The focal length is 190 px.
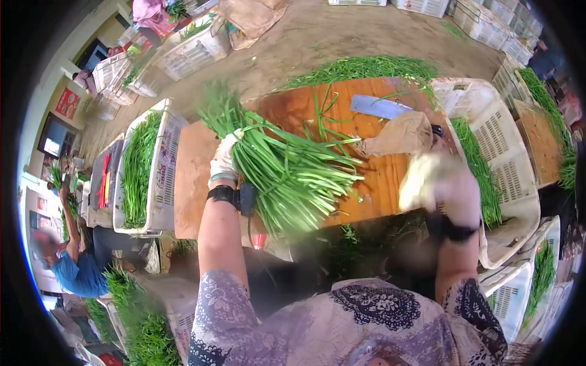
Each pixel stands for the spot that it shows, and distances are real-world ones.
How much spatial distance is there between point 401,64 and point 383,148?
826 millimetres

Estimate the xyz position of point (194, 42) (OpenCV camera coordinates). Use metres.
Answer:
(-0.835, -1.064, 0.925)

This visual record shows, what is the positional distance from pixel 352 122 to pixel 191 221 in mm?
535

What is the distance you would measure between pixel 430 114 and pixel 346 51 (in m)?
0.854

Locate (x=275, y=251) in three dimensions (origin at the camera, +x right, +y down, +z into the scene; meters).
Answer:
(-0.132, 0.303, 0.794)

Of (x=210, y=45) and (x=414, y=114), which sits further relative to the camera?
(x=210, y=45)

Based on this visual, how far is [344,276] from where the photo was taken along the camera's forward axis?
2.283 feet

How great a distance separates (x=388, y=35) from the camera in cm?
97.3

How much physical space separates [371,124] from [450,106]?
581 millimetres

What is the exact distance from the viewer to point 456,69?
2.785 ft

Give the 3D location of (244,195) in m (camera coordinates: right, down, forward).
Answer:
(-0.124, 0.025, 0.370)

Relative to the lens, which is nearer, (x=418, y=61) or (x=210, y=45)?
(x=418, y=61)

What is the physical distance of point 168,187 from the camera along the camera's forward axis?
69.5cm

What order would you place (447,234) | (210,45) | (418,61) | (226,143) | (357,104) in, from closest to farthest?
(447,234) < (226,143) < (357,104) < (418,61) < (210,45)

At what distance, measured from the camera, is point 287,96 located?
0.514m

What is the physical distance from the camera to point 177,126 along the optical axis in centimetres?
77.7

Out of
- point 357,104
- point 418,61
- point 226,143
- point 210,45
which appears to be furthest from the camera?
point 210,45

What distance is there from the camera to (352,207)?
16.35 inches

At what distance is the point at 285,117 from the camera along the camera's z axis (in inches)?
19.50

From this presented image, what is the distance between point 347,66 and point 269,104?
62.7 cm

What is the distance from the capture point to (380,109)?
17.91 inches

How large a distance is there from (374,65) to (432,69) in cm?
52.4

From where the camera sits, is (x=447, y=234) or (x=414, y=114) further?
(x=414, y=114)
